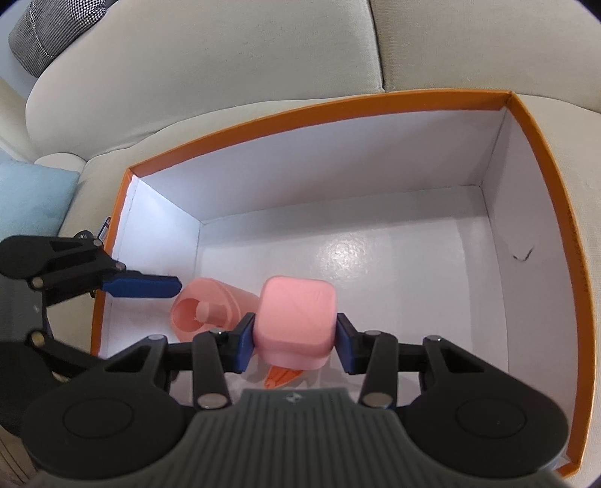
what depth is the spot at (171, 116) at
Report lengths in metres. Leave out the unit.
0.405
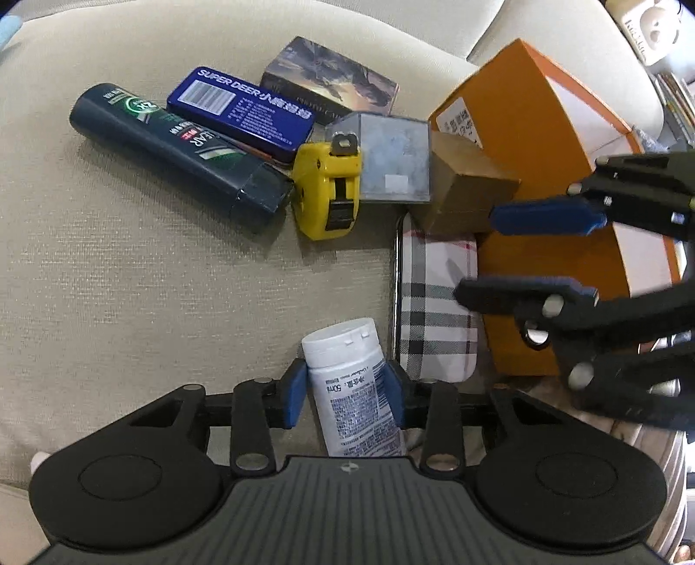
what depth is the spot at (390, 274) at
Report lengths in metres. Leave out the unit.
0.187
